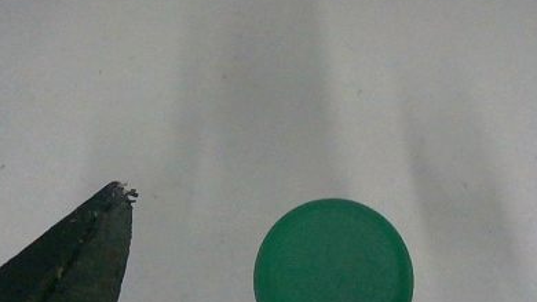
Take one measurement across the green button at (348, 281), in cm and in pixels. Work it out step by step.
Physical span ≈ 3.7 cm
Edge pixels: (254, 281), (413, 281)
Span in pixels = 413 − 254 = 159 px
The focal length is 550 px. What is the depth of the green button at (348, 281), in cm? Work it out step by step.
Distance = focal length × physical span ÷ span in pixels = 550 × 3.7 ÷ 159 = 12.8 cm
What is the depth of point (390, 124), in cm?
24.5
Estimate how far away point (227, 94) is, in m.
0.26
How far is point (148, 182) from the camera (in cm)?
23.3
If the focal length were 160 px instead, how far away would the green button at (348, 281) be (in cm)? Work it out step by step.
Distance = focal length × physical span ÷ span in pixels = 160 × 3.7 ÷ 159 = 3.7 cm
